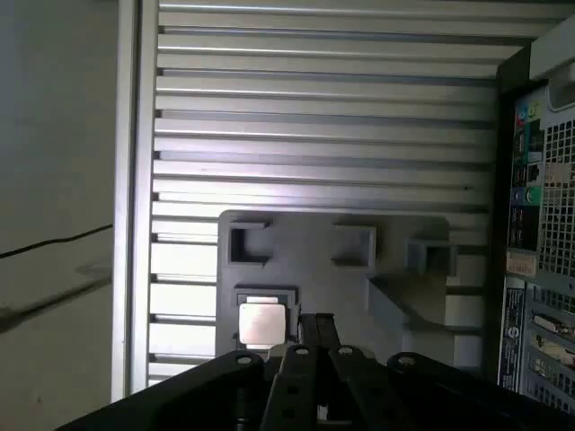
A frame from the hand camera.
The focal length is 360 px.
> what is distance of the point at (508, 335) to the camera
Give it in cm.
approx. 32.0 cm
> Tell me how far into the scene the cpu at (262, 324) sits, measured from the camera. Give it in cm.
approx. 32.2 cm
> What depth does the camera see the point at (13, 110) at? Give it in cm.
approx. 119.8 cm
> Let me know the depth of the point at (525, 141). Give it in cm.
approx. 29.7 cm
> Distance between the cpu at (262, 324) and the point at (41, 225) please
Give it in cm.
approx. 121.0 cm
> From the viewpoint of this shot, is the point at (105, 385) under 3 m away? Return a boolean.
true
